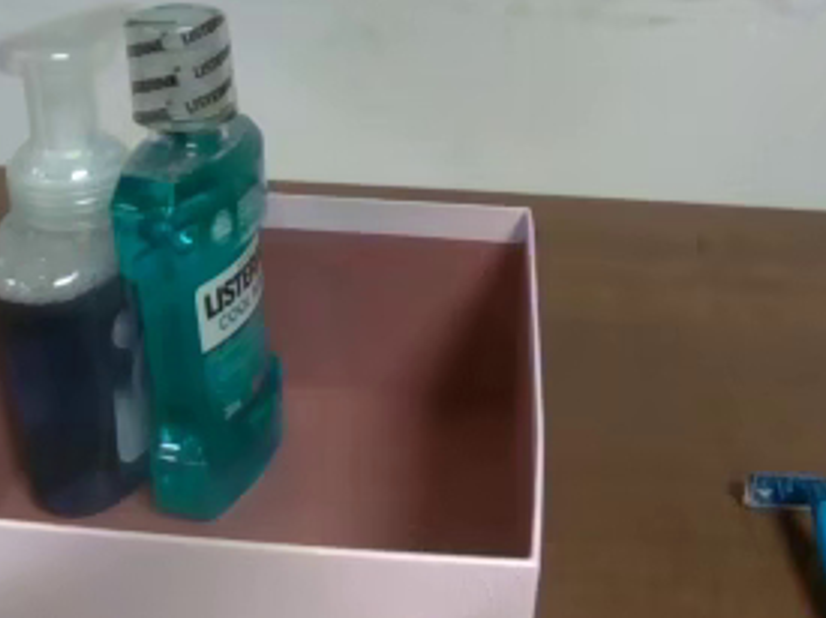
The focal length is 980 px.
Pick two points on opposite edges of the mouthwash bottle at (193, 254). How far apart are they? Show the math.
Real size ≈ 17.9 cm
Endpoints: (174, 6), (215, 517)
Size in the image = √((215 − 174)² + (517 − 6)²) = 513 px
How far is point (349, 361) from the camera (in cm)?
42.2
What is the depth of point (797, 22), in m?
0.562
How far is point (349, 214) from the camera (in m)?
0.387
